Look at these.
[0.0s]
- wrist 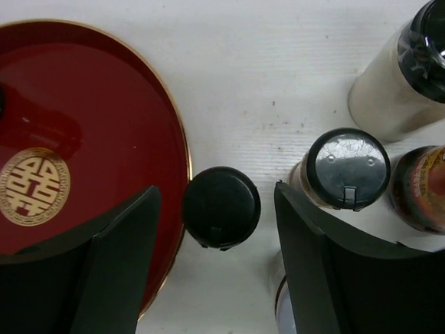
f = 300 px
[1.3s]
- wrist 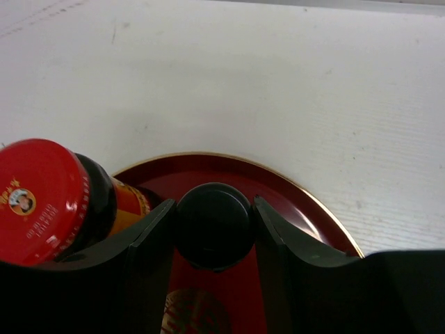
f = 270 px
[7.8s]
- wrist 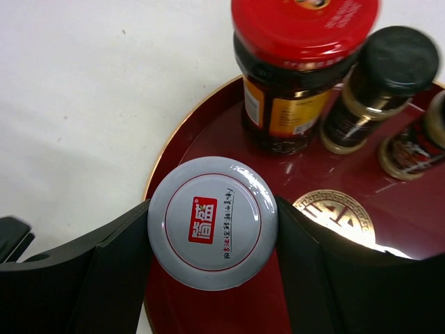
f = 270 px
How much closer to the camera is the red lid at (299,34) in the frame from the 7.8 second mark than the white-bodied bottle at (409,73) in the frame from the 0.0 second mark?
5.2 cm
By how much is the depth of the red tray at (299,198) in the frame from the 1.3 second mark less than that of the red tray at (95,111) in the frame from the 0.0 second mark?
4.7 cm
